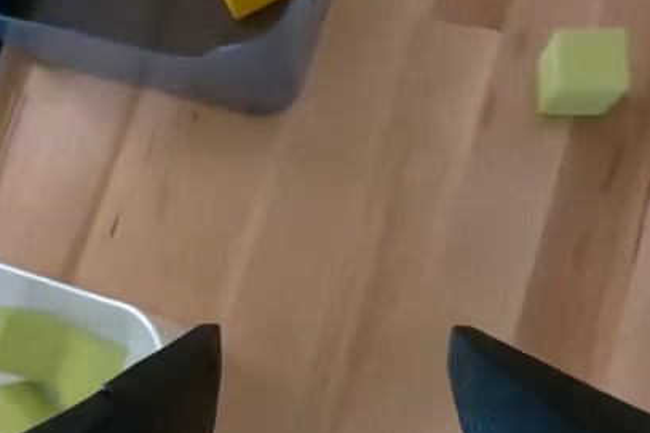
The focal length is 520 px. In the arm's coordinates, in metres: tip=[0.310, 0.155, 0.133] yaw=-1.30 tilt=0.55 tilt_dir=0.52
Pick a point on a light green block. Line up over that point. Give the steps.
Light green block: pixel (585, 56)
Spot straight below the gripper: (364, 354)
Gap right in the picture ≈ 0.103 m
Gap up in the picture ≈ 0.132 m
Picture right, in the arm's axes = (cos(yaw), sin(yaw)) = (cos(-1.30), sin(-1.30)) = (0.267, -0.964)
Picture up, in the arm's axes = (-sin(yaw), cos(yaw)) = (0.964, 0.267)
Move = gap right × picture right + gap up × picture up = 0.103 × (0.267, -0.964) + 0.132 × (0.964, 0.267) = (0.155, -0.064) m
Goal = tip + move = (0.310, 0.155) + (0.155, -0.064) = (0.465, 0.091) m
Length of the move = √(0.155² + (-0.064)²) = 0.168 m
Lined up before moving (within 0.02 m)? 0.168 ≥ 0.02, so no
